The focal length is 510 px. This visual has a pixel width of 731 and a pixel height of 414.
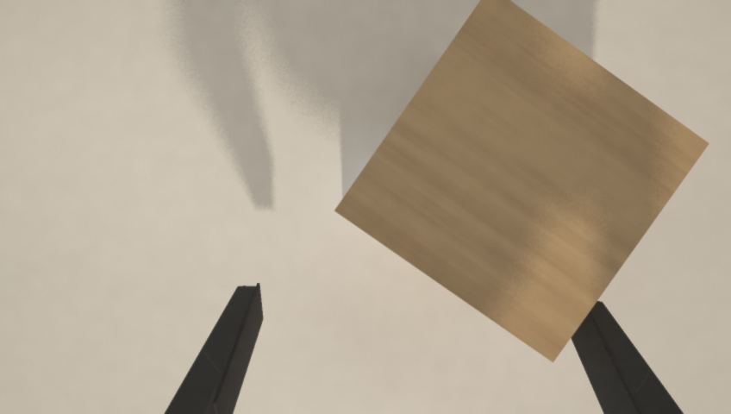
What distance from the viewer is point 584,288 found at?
104mm

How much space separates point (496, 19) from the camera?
4.00 inches

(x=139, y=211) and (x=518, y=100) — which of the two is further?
(x=139, y=211)

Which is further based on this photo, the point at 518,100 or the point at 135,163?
the point at 135,163

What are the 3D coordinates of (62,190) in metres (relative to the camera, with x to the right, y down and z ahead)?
(-0.092, -0.005, 0.155)

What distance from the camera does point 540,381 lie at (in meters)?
0.159

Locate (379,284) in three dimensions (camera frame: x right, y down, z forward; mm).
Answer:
(4, 24, 158)

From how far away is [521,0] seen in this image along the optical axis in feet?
0.509

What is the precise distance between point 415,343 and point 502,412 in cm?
3.5

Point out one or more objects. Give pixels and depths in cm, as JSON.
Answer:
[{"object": "block", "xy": [521, 175], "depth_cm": 10.3}]

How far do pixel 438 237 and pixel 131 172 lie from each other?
10.2 centimetres

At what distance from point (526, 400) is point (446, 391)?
0.98 inches

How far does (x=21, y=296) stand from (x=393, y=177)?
128 millimetres

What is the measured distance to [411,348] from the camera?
0.159m

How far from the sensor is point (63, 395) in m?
0.158

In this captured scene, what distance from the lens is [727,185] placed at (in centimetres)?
15.8

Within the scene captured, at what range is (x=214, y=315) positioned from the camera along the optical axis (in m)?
0.157
